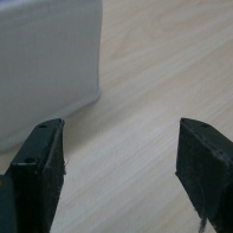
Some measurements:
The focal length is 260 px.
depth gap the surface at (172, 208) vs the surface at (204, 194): 8.9 cm
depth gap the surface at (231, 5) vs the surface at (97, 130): 14.6 cm
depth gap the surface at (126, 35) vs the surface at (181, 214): 11.2 cm
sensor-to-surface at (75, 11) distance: 14.4 cm
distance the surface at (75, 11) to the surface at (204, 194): 11.6 cm
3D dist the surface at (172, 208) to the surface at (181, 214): 0.7 cm
